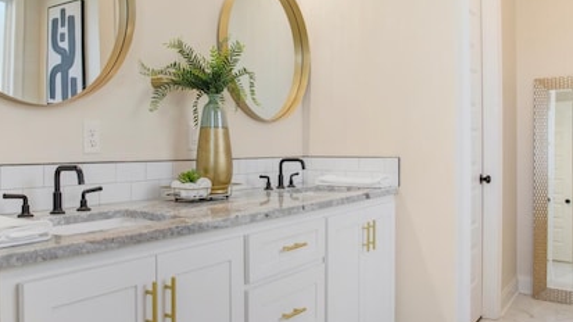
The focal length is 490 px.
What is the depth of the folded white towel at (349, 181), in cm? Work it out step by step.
Opposite edges: (317, 180), (389, 182)
Actual span ≈ 36.1 cm
Span in the image = √((389 - 317)² + (182 - 180)²) = 72 px
Depth = focal length × actual span / span in the image = 490 × 36.1 / 72 = 245.7 cm
